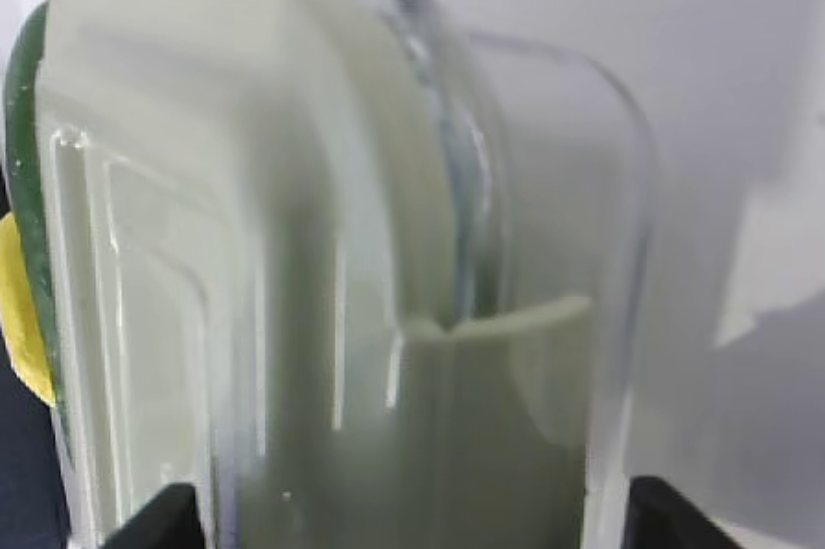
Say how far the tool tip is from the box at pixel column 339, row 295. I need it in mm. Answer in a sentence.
The distance separating the box at pixel column 339, row 295 from the fingertips is 45 mm.
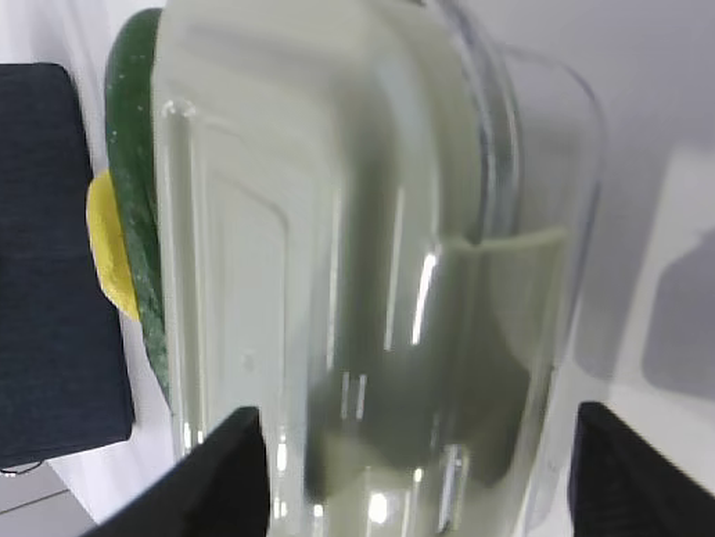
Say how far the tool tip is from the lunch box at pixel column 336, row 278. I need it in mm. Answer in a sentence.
The distance separating the lunch box at pixel column 336, row 278 from the fingertips is 38 mm.
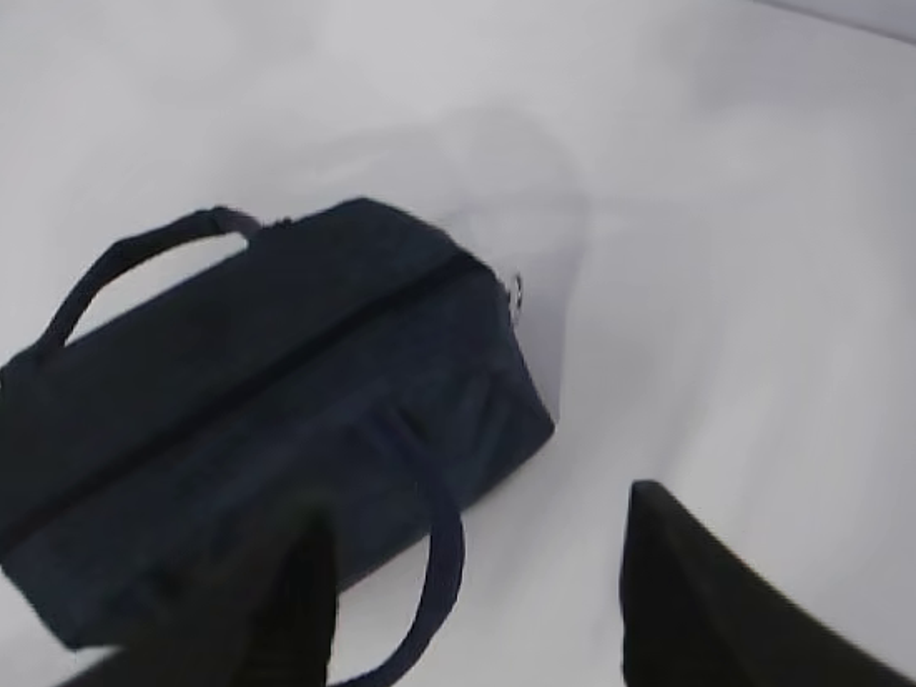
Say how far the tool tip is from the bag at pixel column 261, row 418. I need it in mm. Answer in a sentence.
The distance separating the bag at pixel column 261, row 418 from the fingertips is 223 mm.
